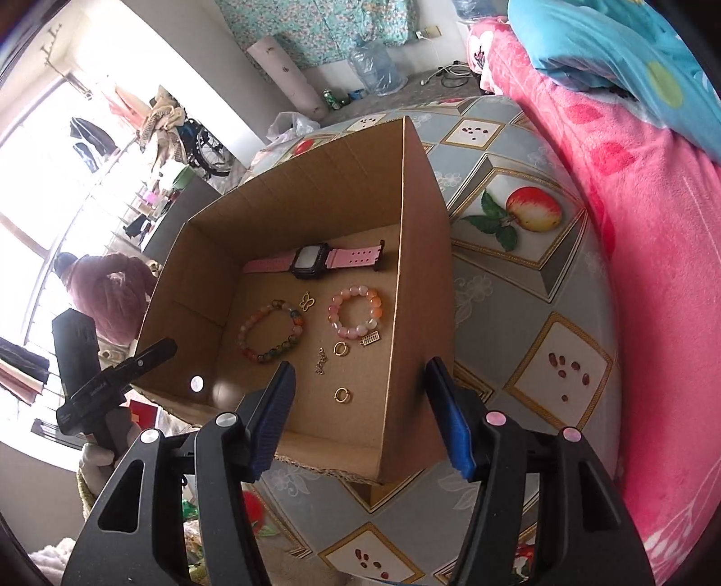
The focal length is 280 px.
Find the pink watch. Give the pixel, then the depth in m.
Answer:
[316,260], 0.283 m

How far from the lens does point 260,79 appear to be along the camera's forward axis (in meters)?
1.463

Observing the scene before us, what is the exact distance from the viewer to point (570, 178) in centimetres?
20.9

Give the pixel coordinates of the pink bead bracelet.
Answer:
[356,313]

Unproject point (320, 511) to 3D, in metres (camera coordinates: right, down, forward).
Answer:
(-0.032, 0.182, 0.185)

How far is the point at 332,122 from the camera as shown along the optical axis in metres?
1.585

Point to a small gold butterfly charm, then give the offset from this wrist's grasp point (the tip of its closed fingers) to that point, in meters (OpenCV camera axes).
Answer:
(307, 301), offset (-0.053, -0.034, 0.154)

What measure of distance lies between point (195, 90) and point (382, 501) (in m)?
2.005

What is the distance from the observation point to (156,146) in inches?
53.34

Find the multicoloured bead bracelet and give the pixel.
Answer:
(269, 332)

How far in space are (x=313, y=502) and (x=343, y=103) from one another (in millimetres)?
2153

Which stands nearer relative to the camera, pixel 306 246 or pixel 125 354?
pixel 306 246

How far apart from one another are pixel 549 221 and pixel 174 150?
2.111 m

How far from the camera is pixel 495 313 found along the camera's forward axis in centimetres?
19.2

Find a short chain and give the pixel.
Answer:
[321,362]

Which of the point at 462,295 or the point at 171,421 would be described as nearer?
the point at 462,295

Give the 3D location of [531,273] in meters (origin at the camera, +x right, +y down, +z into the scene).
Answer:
(0.136, -0.019, 0.186)

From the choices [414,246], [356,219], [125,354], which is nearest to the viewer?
[414,246]

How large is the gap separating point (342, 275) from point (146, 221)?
169.6cm

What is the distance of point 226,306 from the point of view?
338 millimetres

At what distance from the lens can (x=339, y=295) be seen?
10.31 inches

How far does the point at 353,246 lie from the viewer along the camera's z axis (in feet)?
0.942
